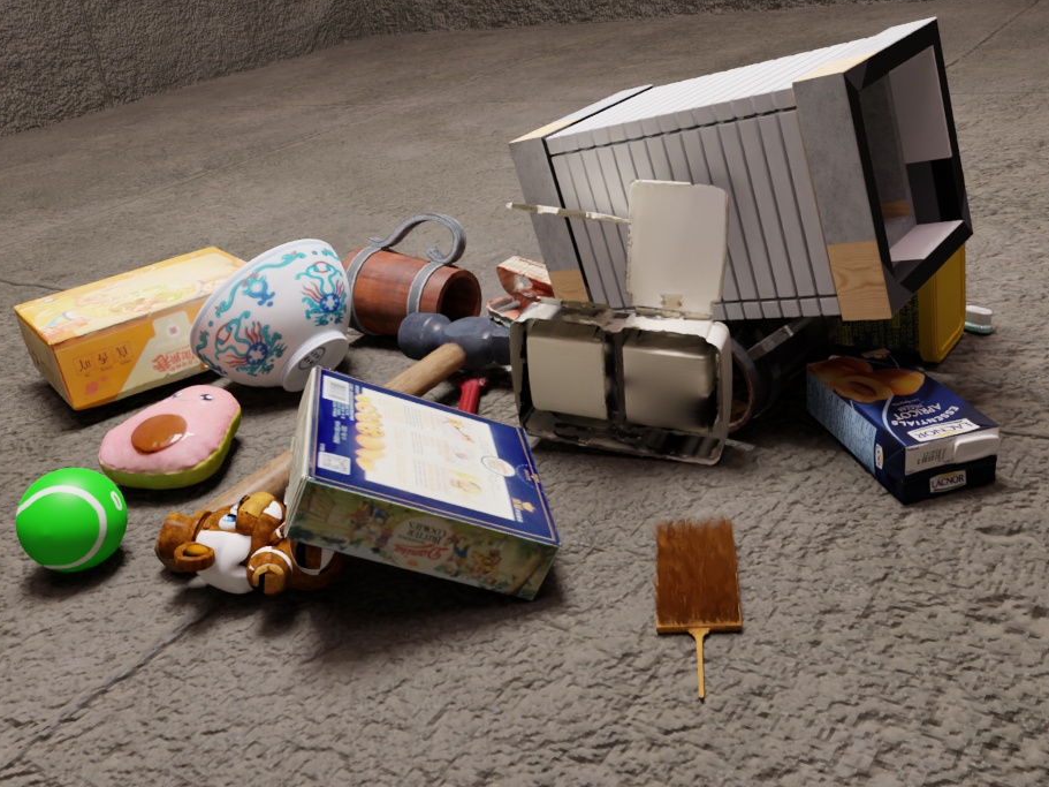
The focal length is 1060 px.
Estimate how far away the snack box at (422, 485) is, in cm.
61.5
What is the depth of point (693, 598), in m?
0.540
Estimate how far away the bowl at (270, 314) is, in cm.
87.6
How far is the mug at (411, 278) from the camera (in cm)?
94.2
